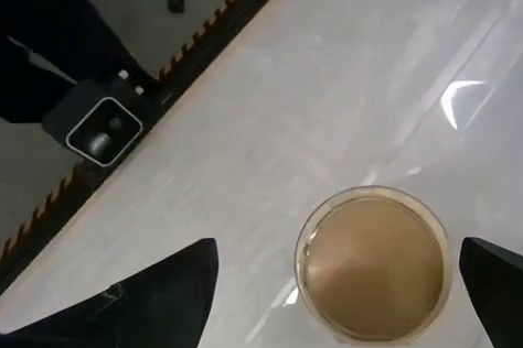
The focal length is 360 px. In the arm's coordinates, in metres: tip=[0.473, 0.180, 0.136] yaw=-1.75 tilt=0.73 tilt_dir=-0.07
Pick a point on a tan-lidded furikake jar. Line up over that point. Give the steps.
Tan-lidded furikake jar: pixel (373, 262)
Going straight down, the gripper lands at: (348, 273)
Gap right in the picture ≈ 0.009 m
Gap up in the picture ≈ 0.004 m
Picture right, in the arm's axes = (cos(yaw), sin(yaw)) = (cos(-1.75), sin(-1.75)) = (-0.178, -0.984)
Picture up, in the arm's axes = (-sin(yaw), cos(yaw)) = (0.984, -0.178)
Move = gap right × picture right + gap up × picture up = 0.009 × (-0.178, -0.984) + 0.004 × (0.984, -0.178) = (0.002, -0.010) m
New position = tip + move = (0.473, 0.180) + (0.002, -0.010) = (0.475, 0.170) m
Distance to move = √(0.002² + (-0.010)²) = 0.010 m
Already lined up (within 0.02 m)? 0.010 < 0.02, so yes
